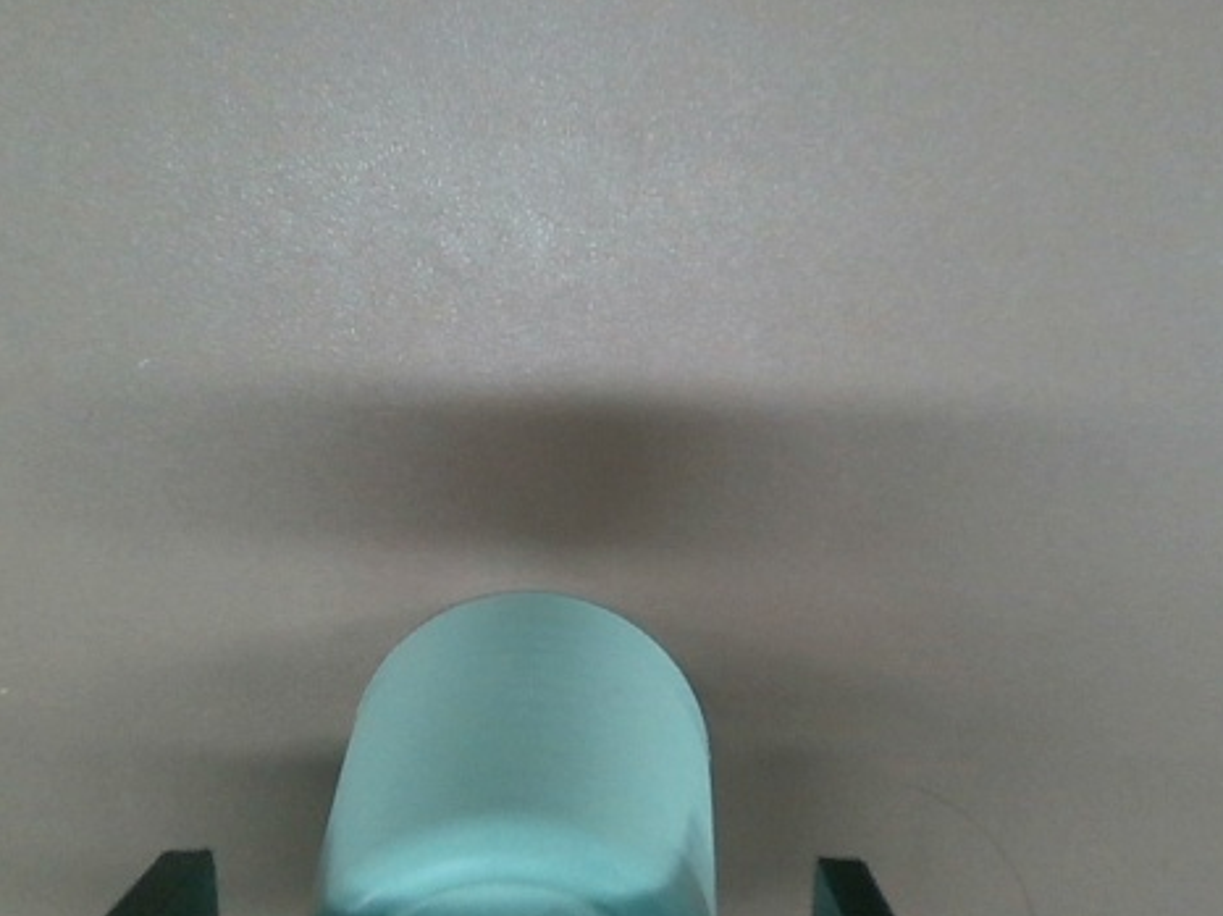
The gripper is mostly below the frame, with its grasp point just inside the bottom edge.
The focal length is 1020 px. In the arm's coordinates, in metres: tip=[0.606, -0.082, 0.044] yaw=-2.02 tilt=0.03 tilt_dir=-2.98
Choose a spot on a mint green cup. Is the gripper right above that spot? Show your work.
Mint green cup: at (507, 891)
Where the gripper would land: (525, 882)
Offset right in the picture ≈ -0.001 m
Offset up in the picture ≈ 0.018 m
Picture right, in the arm's axes = (cos(yaw), sin(yaw)) = (cos(-2.02), sin(-2.02)) = (-0.434, -0.901)
Picture up, in the arm's axes = (-sin(yaw), cos(yaw)) = (0.901, -0.434)
Move = offset right × picture right + offset up × picture up = -0.001 × (-0.434, -0.901) + 0.018 × (0.901, -0.434) = (0.017, -0.007) m
New position = tip + move = (0.606, -0.082) + (0.017, -0.007) = (0.623, -0.089) m
Distance to move = √(0.017² + (-0.007)²) = 0.018 m
Lined up (within 0.02 m)? 0.018 < 0.02, so yes
